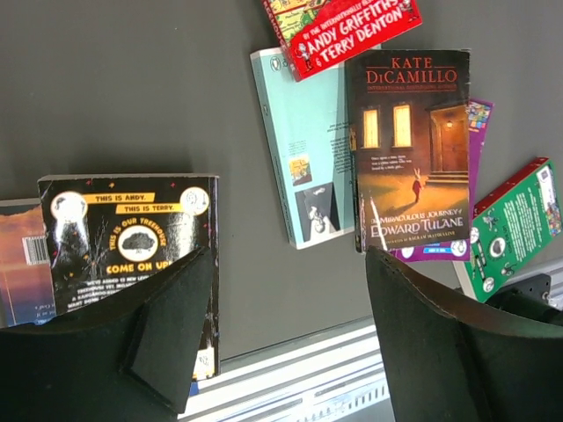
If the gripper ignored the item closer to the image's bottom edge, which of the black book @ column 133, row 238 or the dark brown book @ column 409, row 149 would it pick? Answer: the dark brown book
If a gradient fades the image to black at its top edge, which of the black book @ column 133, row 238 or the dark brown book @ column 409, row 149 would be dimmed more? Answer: the dark brown book
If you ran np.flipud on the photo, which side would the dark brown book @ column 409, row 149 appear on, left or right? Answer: right
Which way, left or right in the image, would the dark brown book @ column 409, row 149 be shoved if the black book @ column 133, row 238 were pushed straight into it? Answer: right
